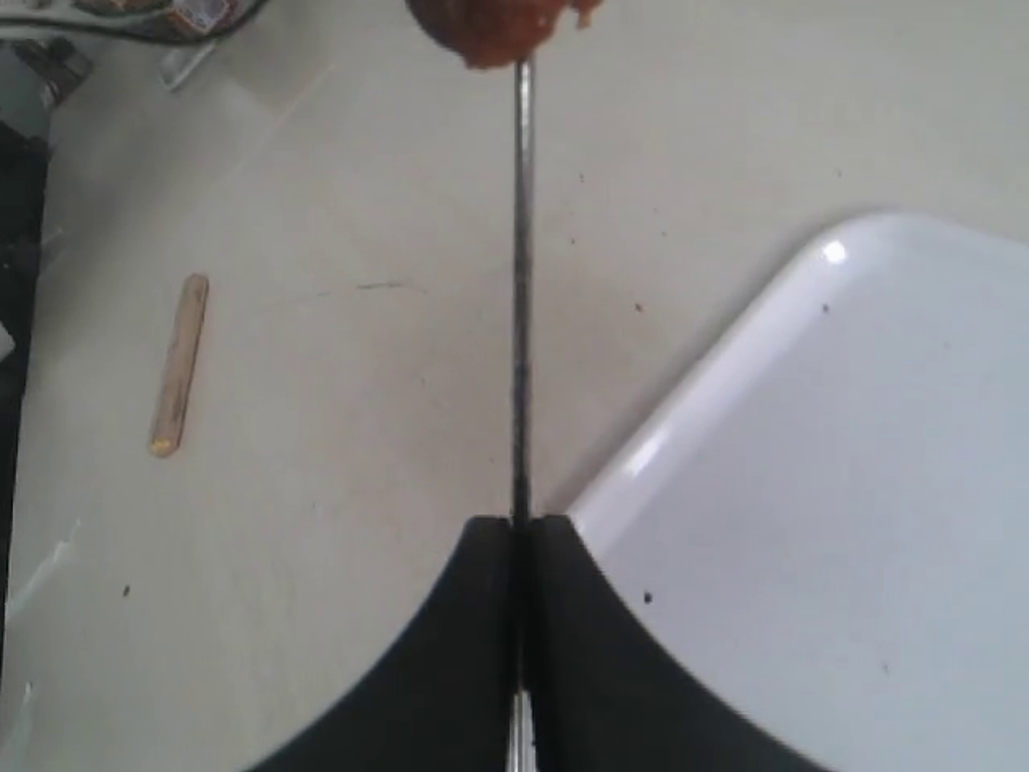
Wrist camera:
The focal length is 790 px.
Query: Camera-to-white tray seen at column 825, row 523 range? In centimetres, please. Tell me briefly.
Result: Depth: 23.1 cm.
